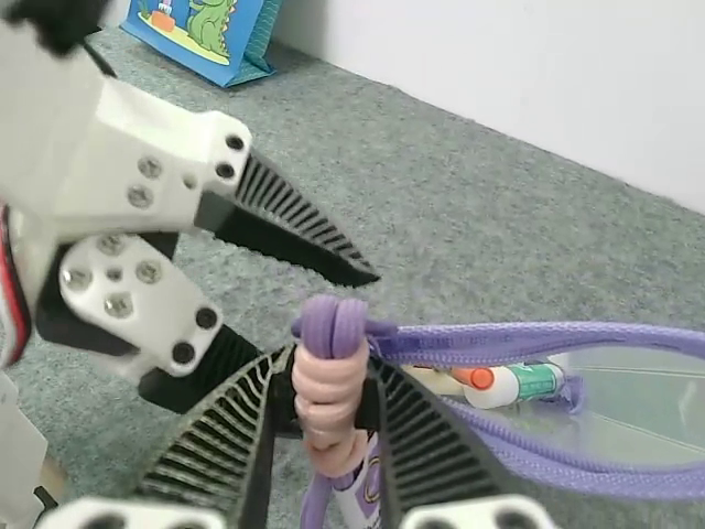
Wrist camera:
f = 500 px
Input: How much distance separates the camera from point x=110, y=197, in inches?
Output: 4.5in
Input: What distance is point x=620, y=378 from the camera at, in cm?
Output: 33.8cm
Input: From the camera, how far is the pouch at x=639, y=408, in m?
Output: 0.323m
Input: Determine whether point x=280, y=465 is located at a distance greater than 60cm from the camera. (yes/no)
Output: no
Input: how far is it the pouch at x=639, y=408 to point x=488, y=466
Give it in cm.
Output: 29.2cm
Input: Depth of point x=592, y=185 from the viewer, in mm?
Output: 495mm
